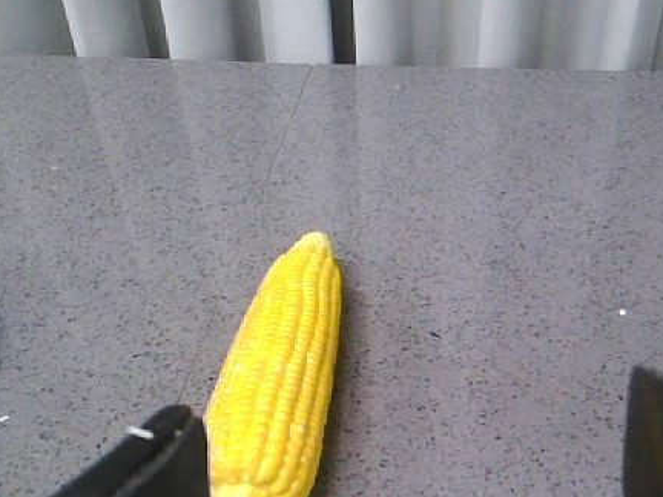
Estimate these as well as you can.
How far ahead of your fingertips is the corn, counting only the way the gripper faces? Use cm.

about 16.7 centimeters

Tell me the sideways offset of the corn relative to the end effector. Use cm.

left by 6.0 centimeters

